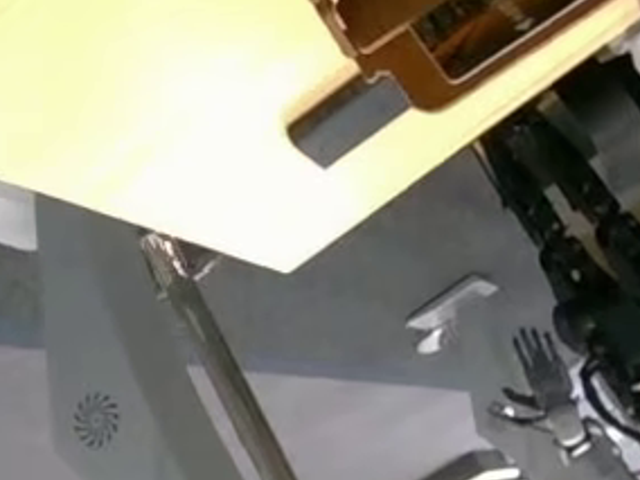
(1) Let me know the depth of point (593,116).
Solution: 101 cm
(2) Let me know the depth of point (638,427).
Solution: 218 cm
(3) Let me know the depth of point (578,102).
Solution: 101 cm
(4) Let me know the depth of point (102,438).
Solution: 160 cm
(5) Let me know the depth of point (129,377).
Solution: 159 cm
(6) Let me know the depth of point (582,89).
Solution: 101 cm
(7) What's the distance between point (102,438) and point (593,116)?
Solution: 98 cm
